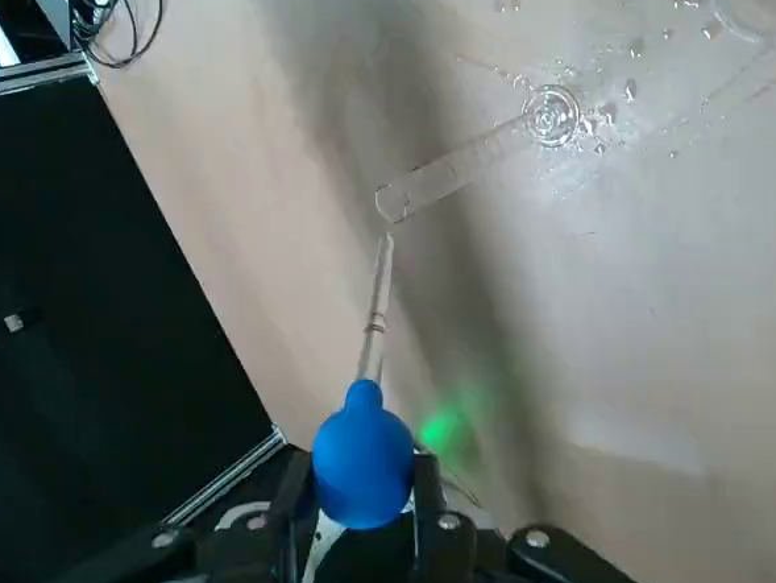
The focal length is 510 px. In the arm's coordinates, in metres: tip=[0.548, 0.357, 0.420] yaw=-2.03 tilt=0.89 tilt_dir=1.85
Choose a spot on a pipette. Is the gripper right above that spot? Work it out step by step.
Pipette: pixel (368, 421)
Where the gripper would land: (746, 116)
Error right in the picture ≈ -0.002 m
Error up in the picture ≈ 0.022 m (measured parallel to the ground, though from here the point appears below the landing spot)
Picture right, in the arm's axes = (cos(yaw), sin(yaw)) = (cos(-2.03), sin(-2.03)) = (-0.443, -0.896)
Picture up, in the arm's axes = (-sin(yaw), cos(yaw)) = (0.896, -0.443)
Move = error right × picture right + error up × picture up = -0.002 × (-0.443, -0.896) + 0.022 × (0.896, -0.443) = (0.021, -0.008) m
New position = tip + move = (0.548, 0.357) + (0.021, -0.008) = (0.569, 0.349) m
Length of the move = √(0.021² + (-0.008)²) = 0.022 m
Lined up (within 0.02 m)? 0.022 ≥ 0.02, so no
